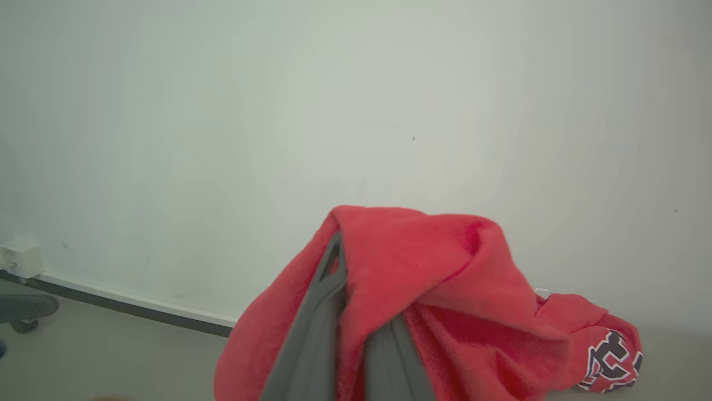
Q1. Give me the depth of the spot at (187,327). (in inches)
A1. 30 inches, roughly.

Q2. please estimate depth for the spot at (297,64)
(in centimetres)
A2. 52 centimetres from the camera.

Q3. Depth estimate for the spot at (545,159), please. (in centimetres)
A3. About 52 centimetres.

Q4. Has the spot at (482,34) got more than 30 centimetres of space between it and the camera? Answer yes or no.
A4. Yes

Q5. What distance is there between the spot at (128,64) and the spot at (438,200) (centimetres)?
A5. About 72 centimetres.

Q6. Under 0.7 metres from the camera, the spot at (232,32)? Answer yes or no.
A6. Yes

